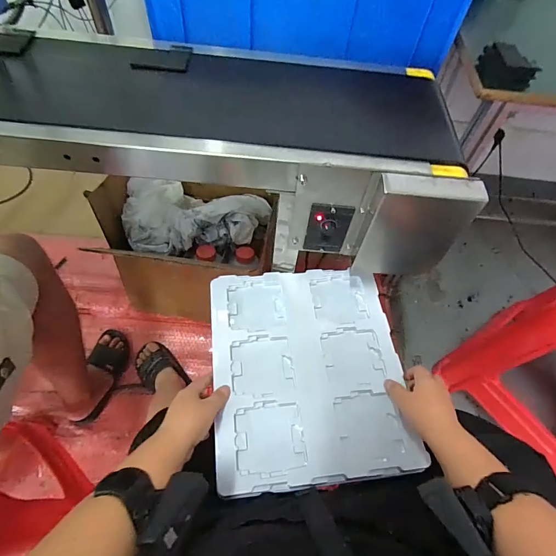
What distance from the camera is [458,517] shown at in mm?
314

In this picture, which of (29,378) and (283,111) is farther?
(29,378)

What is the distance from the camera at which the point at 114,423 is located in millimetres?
954

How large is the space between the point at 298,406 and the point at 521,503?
26.8 cm

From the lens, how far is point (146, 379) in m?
0.971

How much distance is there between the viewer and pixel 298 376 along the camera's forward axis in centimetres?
52.7

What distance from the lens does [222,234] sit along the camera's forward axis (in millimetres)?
946

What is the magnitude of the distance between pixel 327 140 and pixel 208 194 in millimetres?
438

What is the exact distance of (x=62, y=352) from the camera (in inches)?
32.36

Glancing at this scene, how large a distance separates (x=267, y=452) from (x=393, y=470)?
0.548ft

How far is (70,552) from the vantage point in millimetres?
253

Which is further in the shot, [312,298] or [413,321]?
[413,321]

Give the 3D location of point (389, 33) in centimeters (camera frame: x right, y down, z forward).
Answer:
(20.0, -44.1, 64.1)

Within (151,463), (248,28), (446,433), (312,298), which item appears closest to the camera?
(151,463)

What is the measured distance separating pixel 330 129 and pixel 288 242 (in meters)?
0.335

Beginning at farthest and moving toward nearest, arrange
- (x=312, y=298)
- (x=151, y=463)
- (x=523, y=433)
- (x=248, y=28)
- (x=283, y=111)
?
1. (x=523, y=433)
2. (x=283, y=111)
3. (x=248, y=28)
4. (x=312, y=298)
5. (x=151, y=463)

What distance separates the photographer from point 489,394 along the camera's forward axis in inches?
37.00

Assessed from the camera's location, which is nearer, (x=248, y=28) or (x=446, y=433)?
(x=446, y=433)

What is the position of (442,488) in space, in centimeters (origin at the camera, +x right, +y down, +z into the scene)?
(15.7, 20.1, 33.9)

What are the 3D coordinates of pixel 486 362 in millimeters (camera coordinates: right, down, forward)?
(552, 224, 940)

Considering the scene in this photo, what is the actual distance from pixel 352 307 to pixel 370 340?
0.212ft

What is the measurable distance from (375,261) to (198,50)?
17.74 inches

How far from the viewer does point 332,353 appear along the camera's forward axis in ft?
1.807
